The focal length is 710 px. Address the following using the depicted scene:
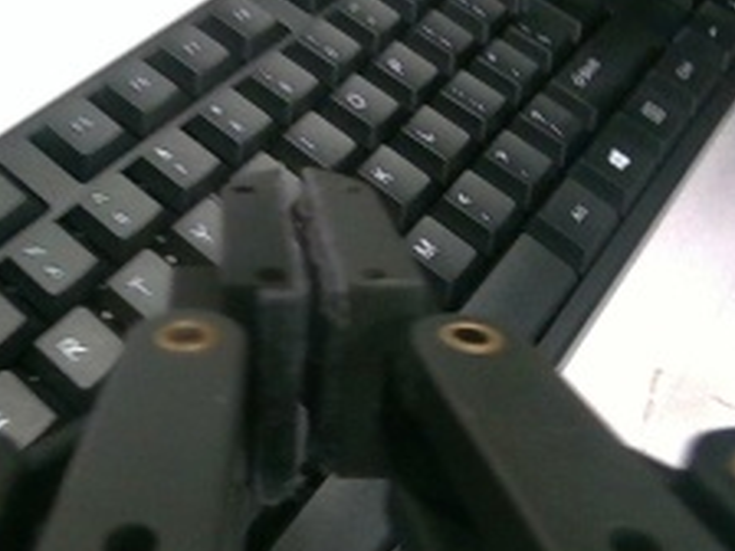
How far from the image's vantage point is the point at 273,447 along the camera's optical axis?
0.280ft

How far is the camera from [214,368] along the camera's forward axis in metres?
0.069

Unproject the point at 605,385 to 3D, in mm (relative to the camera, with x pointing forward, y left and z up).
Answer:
(180, -55, -26)

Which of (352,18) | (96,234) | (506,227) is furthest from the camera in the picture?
(352,18)

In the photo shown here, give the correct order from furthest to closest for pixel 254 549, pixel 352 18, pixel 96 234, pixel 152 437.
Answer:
pixel 352 18 > pixel 96 234 > pixel 254 549 > pixel 152 437

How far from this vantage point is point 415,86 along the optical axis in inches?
7.44

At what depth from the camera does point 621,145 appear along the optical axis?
0.198m

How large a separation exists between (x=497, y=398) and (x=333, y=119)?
0.398 ft

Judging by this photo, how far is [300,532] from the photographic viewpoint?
124 mm

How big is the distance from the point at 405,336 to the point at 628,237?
12.4cm

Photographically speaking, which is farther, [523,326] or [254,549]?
[523,326]

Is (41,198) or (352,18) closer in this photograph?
(41,198)

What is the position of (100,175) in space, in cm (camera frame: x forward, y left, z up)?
(15.4, 6.0, 2.3)

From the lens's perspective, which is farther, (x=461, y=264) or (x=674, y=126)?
(x=674, y=126)

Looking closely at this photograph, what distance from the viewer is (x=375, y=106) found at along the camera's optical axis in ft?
0.595

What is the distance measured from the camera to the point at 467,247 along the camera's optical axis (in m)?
0.166

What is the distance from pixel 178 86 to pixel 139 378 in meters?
0.122

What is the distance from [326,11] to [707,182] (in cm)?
12.2

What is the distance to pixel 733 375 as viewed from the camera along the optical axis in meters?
0.192

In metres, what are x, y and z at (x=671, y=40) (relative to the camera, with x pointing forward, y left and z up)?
(0.232, -0.088, 0.070)

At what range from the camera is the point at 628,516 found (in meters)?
0.058

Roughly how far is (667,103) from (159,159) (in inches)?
5.55
